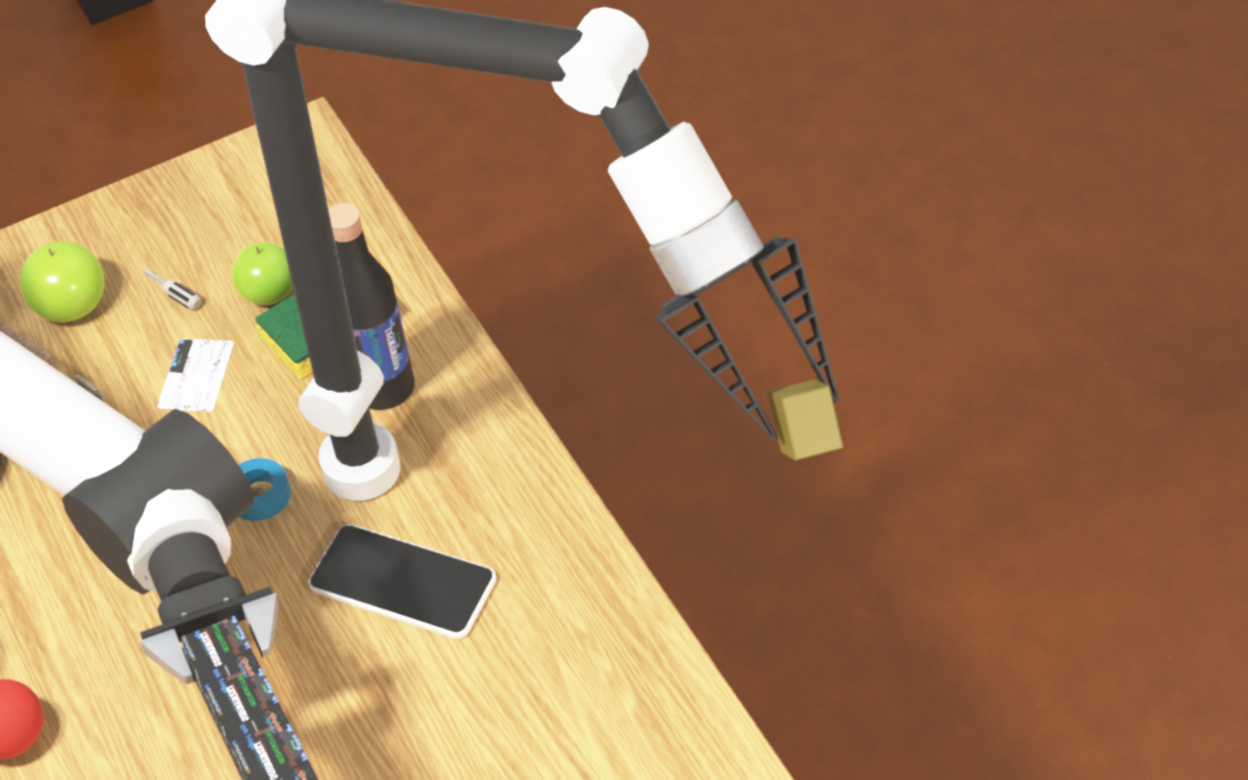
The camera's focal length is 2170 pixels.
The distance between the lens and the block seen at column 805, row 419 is 5.3 ft.
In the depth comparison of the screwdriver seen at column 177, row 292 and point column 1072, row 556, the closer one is the screwdriver seen at column 177, row 292.
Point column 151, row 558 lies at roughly 5.6 ft from the camera.
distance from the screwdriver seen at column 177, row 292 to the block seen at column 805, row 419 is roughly 2.5 ft
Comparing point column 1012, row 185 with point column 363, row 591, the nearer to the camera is point column 363, row 591.
